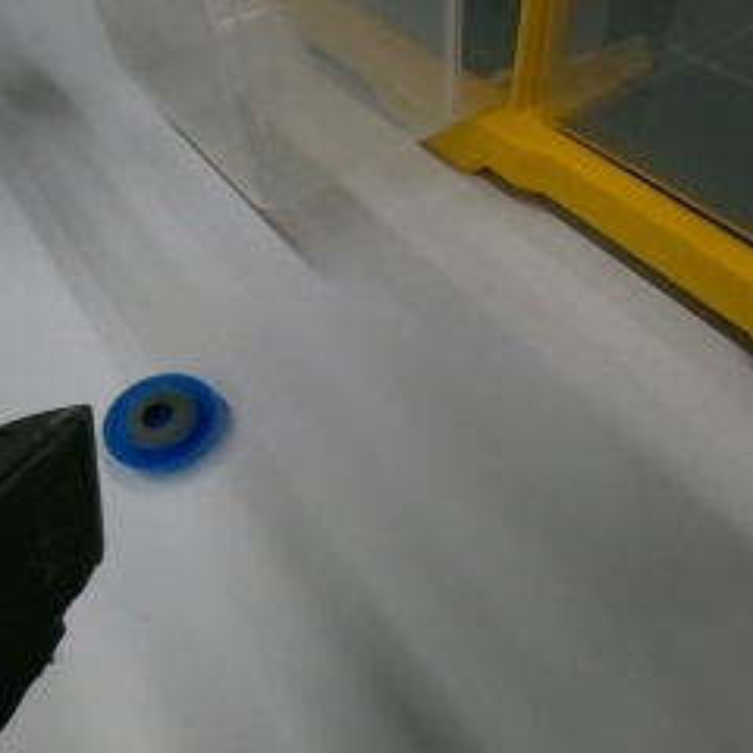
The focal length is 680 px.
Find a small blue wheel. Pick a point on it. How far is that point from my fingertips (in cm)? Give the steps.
Where the fingertips would meet: pixel (416, 416), depth ≈ 11.2 cm
Small blue wheel: pixel (167, 415), depth ≈ 17.5 cm
Ahead = object depth - fingertip depth = 17.5 - 11.2 = 6.3 cm
Right of the fingertips ≈ -5.9 cm
Down from the fingertips ≈ 0.4 cm
Straight-line distance = √(ahead² + right² + down²) = √(6.3² + (-5.9)² + 0.4²) = 8.6 cm
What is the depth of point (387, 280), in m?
0.207
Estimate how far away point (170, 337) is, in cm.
19.8
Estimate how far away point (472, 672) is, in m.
0.136
